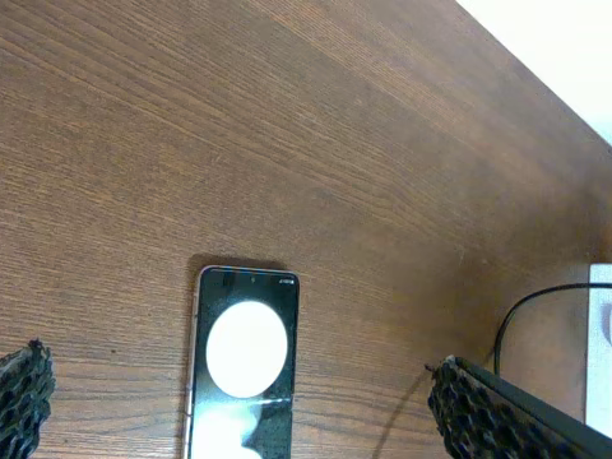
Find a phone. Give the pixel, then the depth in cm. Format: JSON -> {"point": [244, 364], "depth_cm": 24.6}
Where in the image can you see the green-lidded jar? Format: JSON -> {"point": null}
